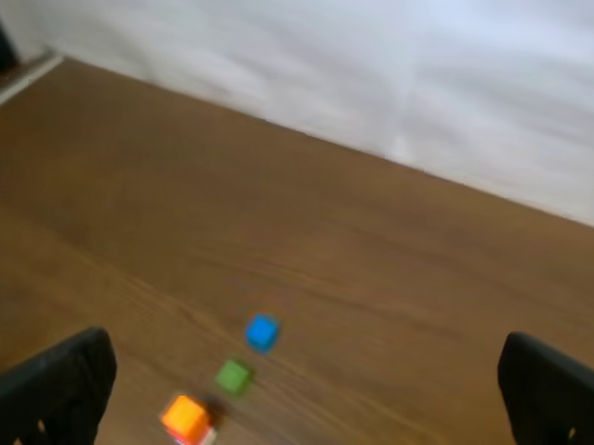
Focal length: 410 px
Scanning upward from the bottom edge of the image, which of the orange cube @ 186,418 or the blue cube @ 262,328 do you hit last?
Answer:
the blue cube
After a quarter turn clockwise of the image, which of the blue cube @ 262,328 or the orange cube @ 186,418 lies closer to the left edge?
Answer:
the orange cube
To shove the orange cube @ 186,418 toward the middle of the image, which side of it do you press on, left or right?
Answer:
left
